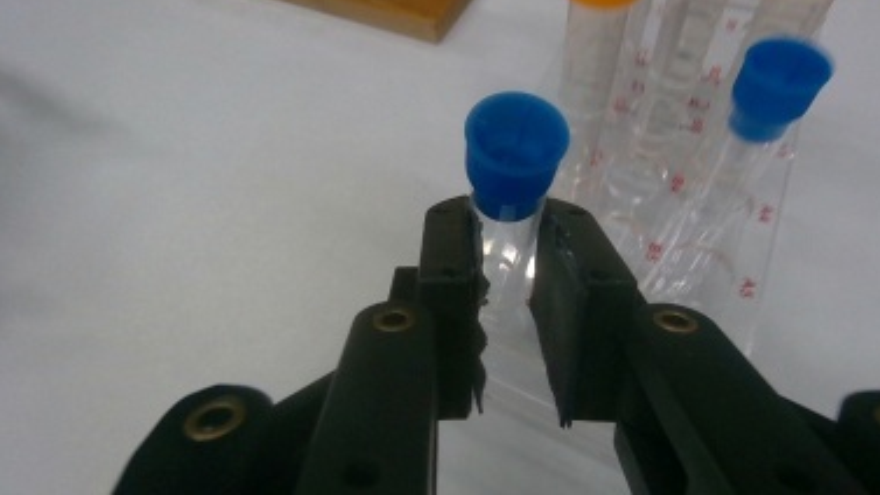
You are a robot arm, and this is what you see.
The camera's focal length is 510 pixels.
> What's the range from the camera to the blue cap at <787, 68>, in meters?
0.10 m
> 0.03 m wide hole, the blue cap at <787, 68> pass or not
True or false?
true
